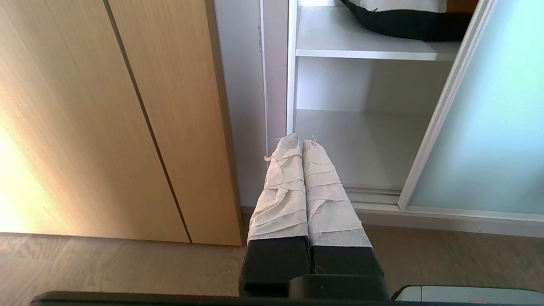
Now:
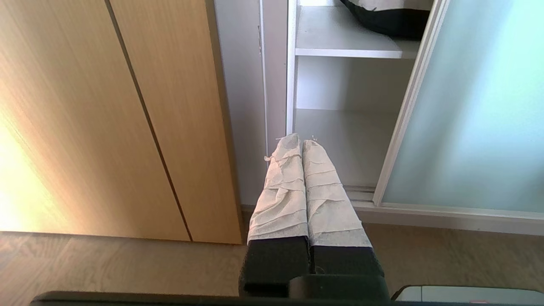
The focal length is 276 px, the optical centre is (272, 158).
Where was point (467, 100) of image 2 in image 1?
[469, 102]
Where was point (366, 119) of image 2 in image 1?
[367, 120]
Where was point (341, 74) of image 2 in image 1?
[342, 75]
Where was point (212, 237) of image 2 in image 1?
[212, 238]
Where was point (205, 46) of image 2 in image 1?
[205, 47]
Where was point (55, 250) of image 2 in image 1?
[54, 252]
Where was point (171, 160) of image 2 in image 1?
[170, 162]
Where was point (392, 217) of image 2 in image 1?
[393, 219]
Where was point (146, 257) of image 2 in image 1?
[145, 258]
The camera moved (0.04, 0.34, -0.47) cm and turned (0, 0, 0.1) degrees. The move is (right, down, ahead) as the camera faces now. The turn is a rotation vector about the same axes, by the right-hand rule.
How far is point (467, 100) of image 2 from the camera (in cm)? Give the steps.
Match in image 1: (469, 102)
Lens distortion: small
With the camera's turn undone = (469, 102) rotated by (0, 0, -0.1) degrees = (469, 102)
Disparity in x = 469 − 467 = 2 px, too small to triangulate
Estimated depth ≈ 59.3 cm
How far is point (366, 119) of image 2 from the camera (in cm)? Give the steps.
Match in image 1: (367, 120)
Lens distortion: small
With the camera's turn undone = (367, 120) rotated by (0, 0, -0.1) degrees = (367, 120)
Disparity in x = 367 − 366 = 1 px, too small to triangulate
Estimated depth ≈ 119.8 cm
